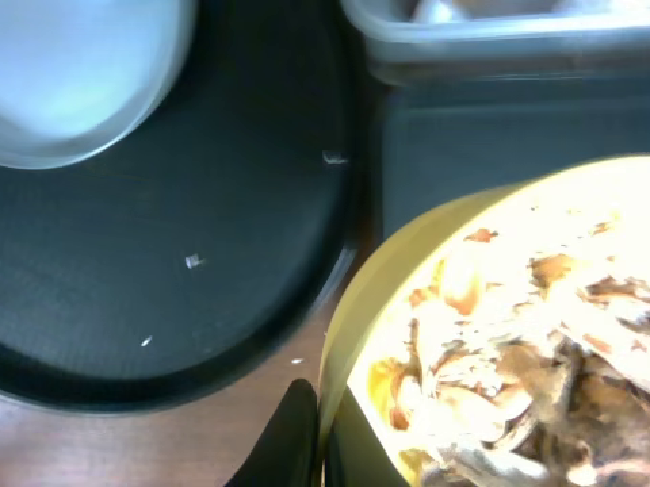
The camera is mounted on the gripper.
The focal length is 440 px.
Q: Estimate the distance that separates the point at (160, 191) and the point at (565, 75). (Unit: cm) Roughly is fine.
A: 24
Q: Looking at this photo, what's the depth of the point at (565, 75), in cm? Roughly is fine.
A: 23
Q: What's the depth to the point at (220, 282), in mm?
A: 280
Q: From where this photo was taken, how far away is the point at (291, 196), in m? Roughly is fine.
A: 0.27
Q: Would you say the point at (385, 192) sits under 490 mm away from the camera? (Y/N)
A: Y
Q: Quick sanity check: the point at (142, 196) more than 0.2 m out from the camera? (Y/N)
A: Y
